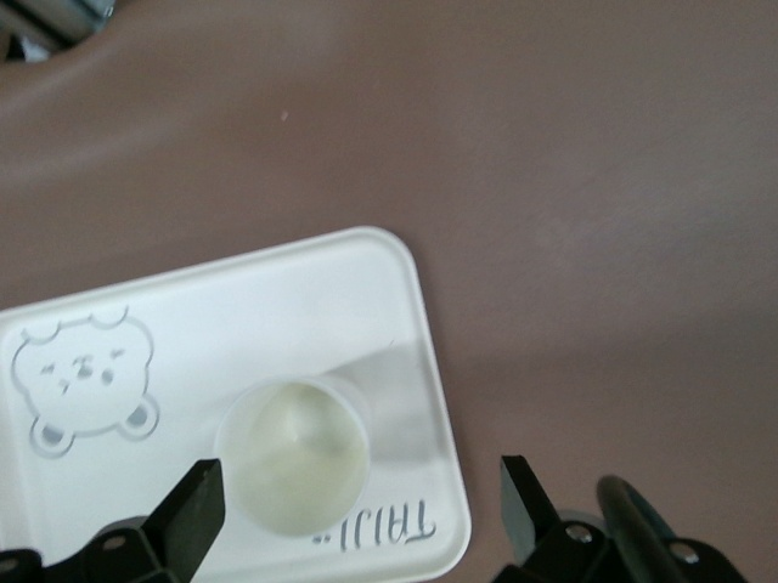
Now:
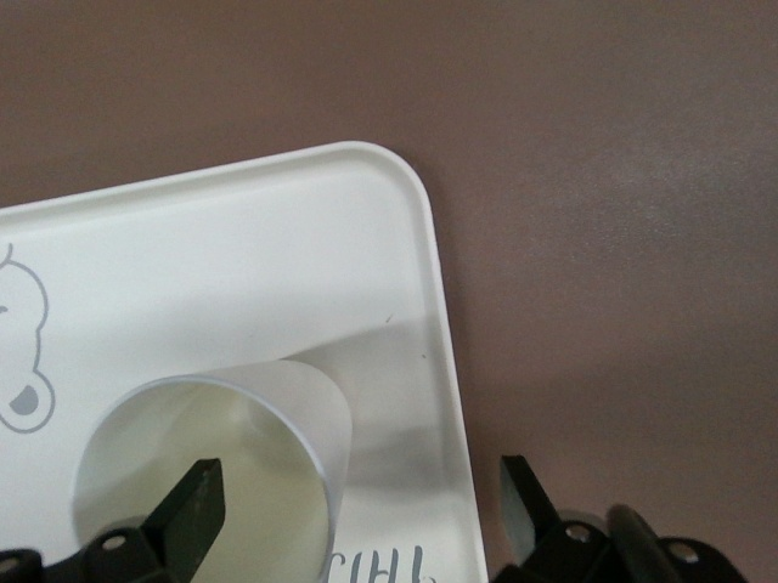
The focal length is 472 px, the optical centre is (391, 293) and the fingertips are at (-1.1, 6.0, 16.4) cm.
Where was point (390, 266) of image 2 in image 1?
[390, 308]
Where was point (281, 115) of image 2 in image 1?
[308, 211]
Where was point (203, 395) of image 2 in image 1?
[269, 403]
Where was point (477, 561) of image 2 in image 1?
[462, 507]
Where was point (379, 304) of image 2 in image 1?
[384, 333]
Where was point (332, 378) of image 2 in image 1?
[355, 386]
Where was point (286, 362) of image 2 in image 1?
[323, 376]
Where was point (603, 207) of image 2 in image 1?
[529, 259]
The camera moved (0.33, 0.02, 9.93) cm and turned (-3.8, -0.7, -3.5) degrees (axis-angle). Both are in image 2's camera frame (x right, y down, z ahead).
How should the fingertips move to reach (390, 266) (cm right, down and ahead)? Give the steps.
Same point in image 1: (390, 308)
Lens distortion: small, but the point shifts too little to triangulate reliably
Estimated depth ≈ 20.3 cm
Right of the camera = (x - centre x) × depth / focal length = (390 - 391) × 20.3 / 472 = 0.0 cm
Down from the camera = (y - centre y) × depth / focal length = (266 - 293) × 20.3 / 472 = -1.2 cm
From the fingertips = (right, down, depth) - fingertips = (0.0, -1.2, 20.3) - (-1.1, 6.0, 16.4) = (1.1, -7.2, 3.9) cm
Is that point where the fingertips would close? no
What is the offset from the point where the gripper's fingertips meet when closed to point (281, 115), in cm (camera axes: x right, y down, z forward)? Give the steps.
Same point in image 1: (308, 211)
Lens distortion: small
Without the rotation = (308, 211) rotated by (3.8, 0.7, 3.5) degrees = (319, 174)
Parallax in y = 174 - 115 = 59 px
Pixels from centre = 174 - 293 = -119 px
Depth = (focal length × move down - pixels from centre × move ahead) / parallax = (472 × 0.02 - (-119) × 9.93) / 59 = (9.44 - (-1181.67)) / 59 = 1191.11 / 59 = 20.2 cm
Right of the camera = (x - centre x) × depth / focal length = (281 - 391) × 20.2 / 472 = -4.7 cm
Down from the camera = (y - centre y) × depth / focal length = (115 - 293) × 20.2 / 472 = -7.6 cm
From the fingertips = (right, down, depth) - fingertips = (-4.7, -7.6, 20.2) - (-1.1, 6.0, 16.4) = (-3.6, -13.6, 3.8) cm
Is that point where the fingertips would close? no
